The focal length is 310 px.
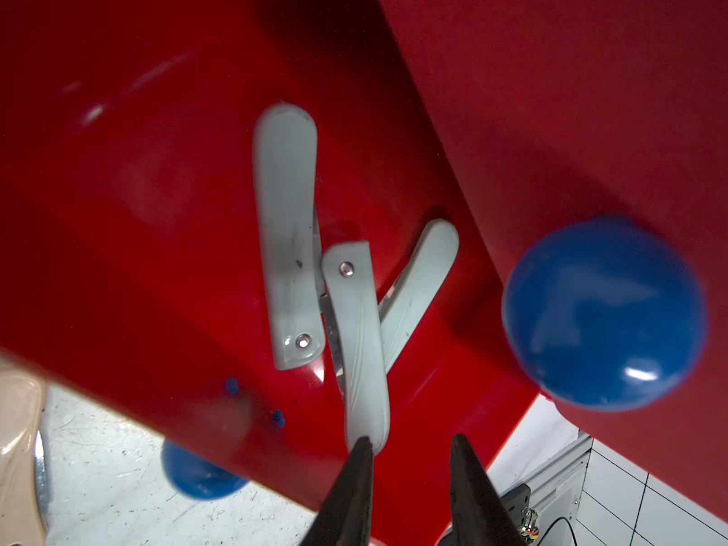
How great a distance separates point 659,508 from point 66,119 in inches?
29.05

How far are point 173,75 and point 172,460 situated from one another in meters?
0.113

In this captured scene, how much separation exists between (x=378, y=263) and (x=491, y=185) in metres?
0.095

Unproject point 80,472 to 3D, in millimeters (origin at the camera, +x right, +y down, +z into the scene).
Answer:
(-151, 100, 182)

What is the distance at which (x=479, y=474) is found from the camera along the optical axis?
0.072 metres

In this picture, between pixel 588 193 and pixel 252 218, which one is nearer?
pixel 588 193

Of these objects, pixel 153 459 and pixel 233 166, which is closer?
pixel 233 166

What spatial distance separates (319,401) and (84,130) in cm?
14.2

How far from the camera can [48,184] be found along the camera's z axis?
0.109 metres

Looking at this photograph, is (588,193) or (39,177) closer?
(588,193)

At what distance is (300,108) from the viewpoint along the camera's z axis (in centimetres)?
12.3

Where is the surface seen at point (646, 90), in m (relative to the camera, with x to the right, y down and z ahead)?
(0.034, -0.021, 0.033)

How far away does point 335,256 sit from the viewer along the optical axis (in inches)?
5.13

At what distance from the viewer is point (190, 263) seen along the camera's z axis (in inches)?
5.12

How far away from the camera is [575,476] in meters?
0.498

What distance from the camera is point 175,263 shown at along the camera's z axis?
0.128 metres

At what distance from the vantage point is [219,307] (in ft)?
0.457

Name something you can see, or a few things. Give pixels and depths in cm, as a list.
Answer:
- blue knob (604, 313): 4.1 cm
